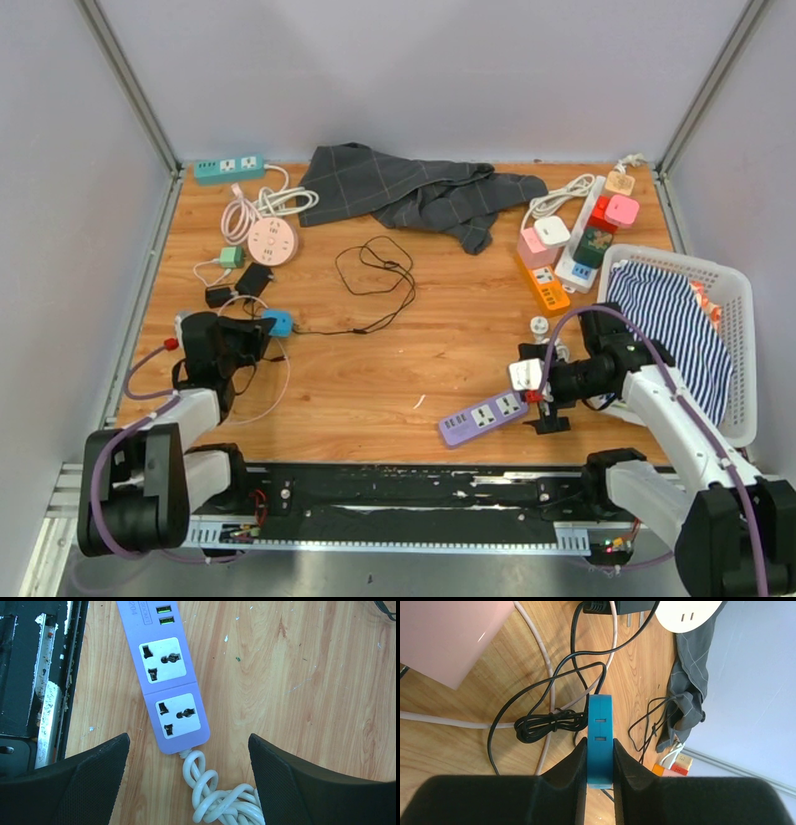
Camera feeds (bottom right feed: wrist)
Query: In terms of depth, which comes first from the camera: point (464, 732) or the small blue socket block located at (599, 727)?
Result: Point (464, 732)
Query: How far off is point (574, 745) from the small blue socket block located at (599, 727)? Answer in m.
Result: 0.077 m
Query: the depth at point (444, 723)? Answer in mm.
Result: 94 mm
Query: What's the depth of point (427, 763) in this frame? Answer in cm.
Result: 9.6 cm
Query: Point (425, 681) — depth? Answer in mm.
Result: 85 mm
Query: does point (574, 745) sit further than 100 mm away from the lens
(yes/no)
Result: Yes
